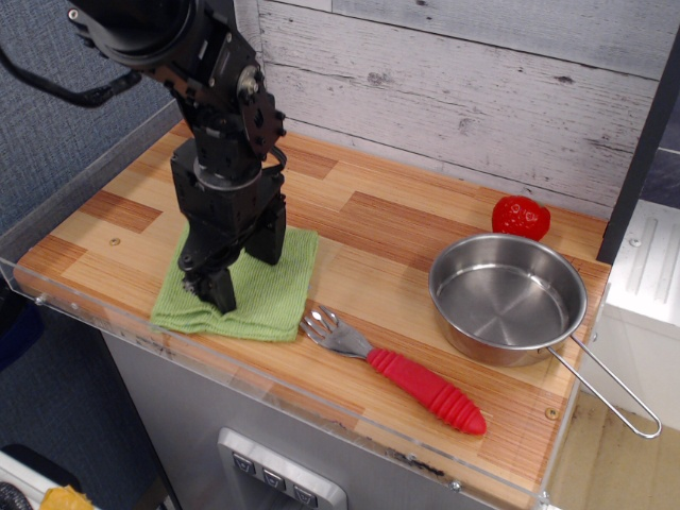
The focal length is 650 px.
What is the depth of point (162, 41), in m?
0.250
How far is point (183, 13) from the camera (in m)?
0.250
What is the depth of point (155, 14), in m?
0.237
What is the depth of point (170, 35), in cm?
25.0
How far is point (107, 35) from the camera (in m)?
0.254
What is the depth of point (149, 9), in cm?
23.2
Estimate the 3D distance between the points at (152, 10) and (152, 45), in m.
0.019
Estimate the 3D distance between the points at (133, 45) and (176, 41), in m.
0.017
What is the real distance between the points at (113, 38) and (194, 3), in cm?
3.5
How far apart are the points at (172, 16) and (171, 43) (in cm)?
1.0
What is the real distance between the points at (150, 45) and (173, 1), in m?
0.019
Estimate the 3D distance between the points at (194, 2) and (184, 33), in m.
0.012
